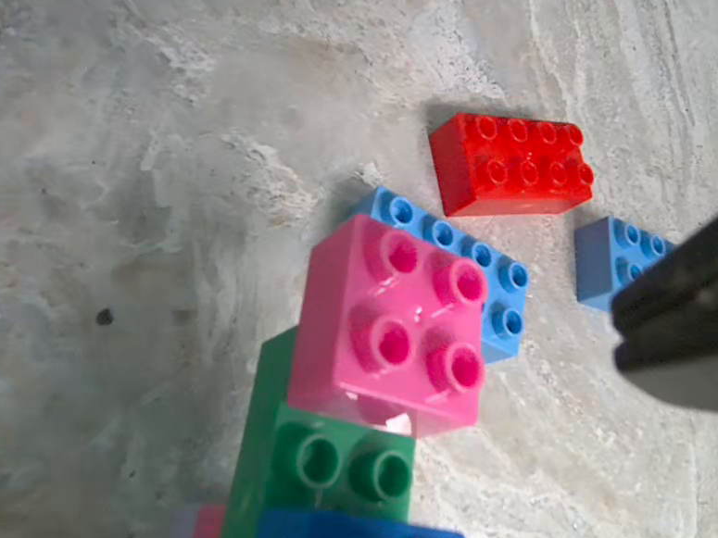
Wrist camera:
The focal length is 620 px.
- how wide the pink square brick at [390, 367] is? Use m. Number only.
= 0.032
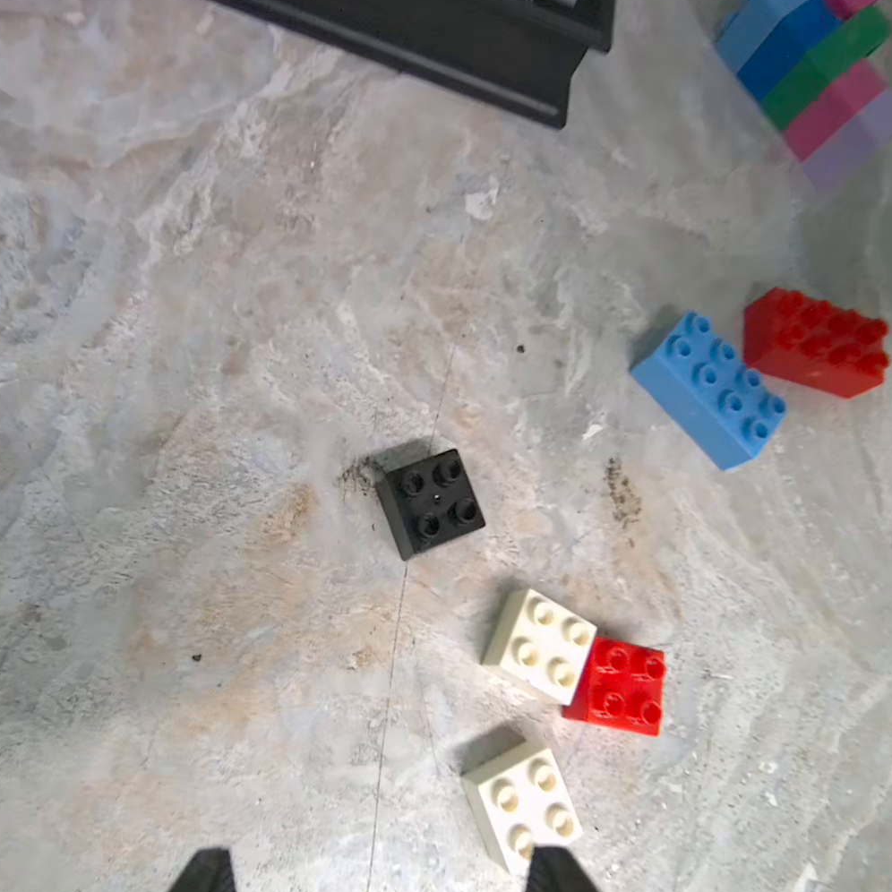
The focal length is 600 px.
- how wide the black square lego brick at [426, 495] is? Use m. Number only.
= 0.035
